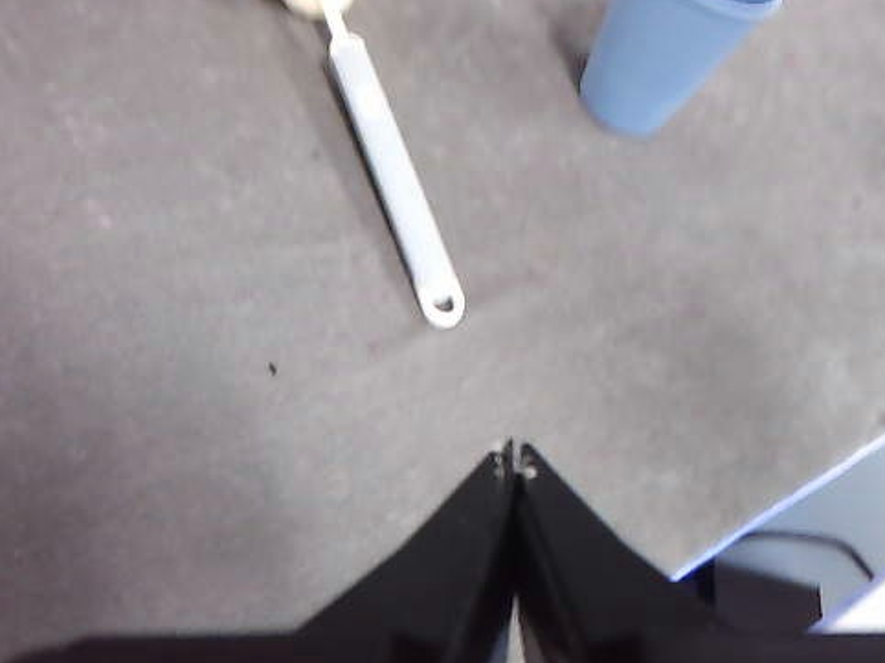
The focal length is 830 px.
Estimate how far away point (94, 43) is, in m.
0.403
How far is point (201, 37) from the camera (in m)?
0.428
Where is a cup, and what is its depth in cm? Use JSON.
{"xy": [660, 4], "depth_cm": 42.6}
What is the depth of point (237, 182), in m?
0.388
